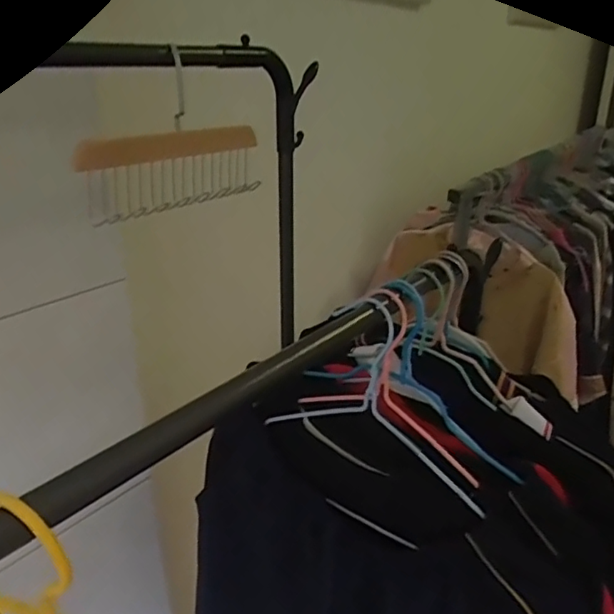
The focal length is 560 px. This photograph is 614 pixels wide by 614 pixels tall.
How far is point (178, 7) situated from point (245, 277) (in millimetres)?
373

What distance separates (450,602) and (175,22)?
738 millimetres

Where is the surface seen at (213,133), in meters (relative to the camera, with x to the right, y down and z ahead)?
(-0.114, -0.210, 0.675)

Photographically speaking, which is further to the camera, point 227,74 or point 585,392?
point 585,392

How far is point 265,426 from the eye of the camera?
58.1 cm

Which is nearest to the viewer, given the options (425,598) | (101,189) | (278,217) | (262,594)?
(425,598)

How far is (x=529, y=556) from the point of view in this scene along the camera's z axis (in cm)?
43.2

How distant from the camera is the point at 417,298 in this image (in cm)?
50.5

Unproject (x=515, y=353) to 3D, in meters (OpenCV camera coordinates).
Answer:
(0.478, 0.105, 1.273)

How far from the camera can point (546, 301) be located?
3.961 ft

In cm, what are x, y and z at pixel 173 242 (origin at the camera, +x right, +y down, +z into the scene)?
(-19.9, -9.6, 82.7)

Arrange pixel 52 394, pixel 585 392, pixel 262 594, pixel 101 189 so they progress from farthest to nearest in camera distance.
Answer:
pixel 585 392 → pixel 52 394 → pixel 262 594 → pixel 101 189

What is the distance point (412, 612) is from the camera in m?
0.494

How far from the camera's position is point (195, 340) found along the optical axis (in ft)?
2.811

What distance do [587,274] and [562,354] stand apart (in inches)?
9.12

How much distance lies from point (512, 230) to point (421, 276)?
0.815 meters

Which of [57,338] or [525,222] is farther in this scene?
[525,222]

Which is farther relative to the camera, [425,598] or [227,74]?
[227,74]

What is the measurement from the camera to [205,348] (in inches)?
33.88

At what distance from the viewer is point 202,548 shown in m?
0.665

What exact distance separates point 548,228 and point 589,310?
0.765ft

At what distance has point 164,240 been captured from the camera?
0.824 m

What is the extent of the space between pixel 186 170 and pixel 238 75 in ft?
0.479
